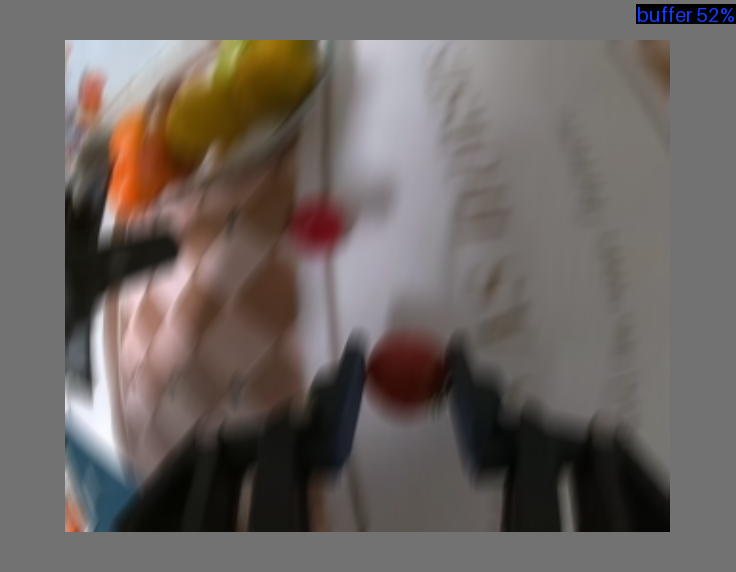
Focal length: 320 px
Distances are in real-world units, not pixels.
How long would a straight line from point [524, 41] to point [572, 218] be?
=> 14.1 cm
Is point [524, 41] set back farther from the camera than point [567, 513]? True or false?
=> True
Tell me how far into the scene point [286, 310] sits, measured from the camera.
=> 18.7 cm
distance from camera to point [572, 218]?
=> 13.2 cm
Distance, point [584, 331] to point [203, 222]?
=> 27.3 cm
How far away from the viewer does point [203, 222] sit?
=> 23.4 cm
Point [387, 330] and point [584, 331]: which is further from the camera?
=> Point [387, 330]
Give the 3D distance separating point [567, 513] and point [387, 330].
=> 13.8 cm
